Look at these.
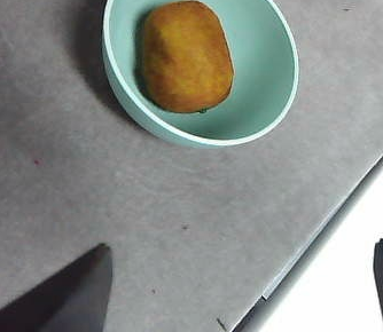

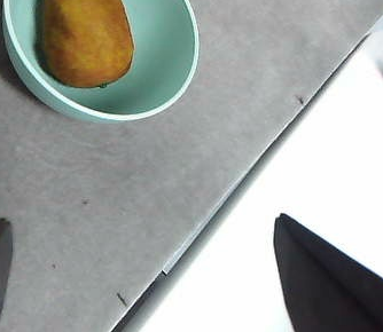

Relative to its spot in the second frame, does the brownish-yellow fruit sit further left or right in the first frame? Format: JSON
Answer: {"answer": "right"}
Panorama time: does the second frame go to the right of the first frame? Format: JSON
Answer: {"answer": "yes"}
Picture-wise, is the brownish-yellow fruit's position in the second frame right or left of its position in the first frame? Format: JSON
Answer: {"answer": "left"}
